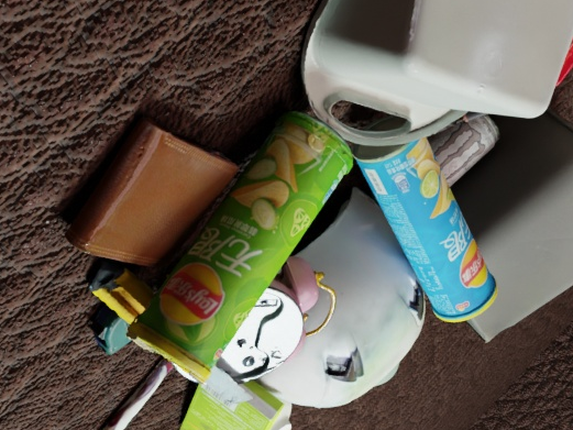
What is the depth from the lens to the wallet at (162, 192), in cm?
72.3
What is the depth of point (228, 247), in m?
0.751
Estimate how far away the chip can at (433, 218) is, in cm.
97.0
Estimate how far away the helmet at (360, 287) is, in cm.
105.6
